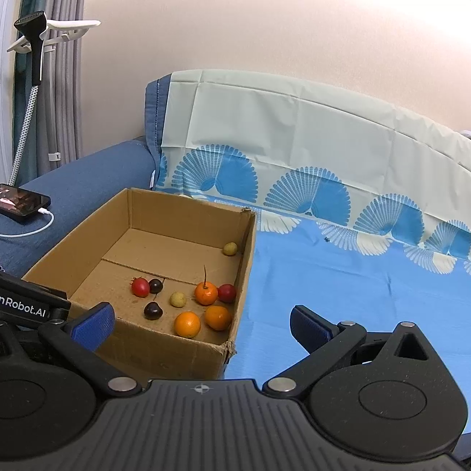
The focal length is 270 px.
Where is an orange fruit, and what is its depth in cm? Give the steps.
Location: (188, 324)
Opposite edges: (174, 324), (200, 324)
Size in the image = 200 - 174 = 26 px
True size ~ 3.7 cm
Distance from the camera = focal length * true size / size in the image = 270 * 3.7 / 26 = 38.4 cm
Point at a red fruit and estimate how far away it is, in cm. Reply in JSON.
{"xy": [226, 291], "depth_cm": 44.1}
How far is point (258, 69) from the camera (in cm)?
77.0
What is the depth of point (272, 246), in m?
0.657
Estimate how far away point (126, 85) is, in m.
0.920
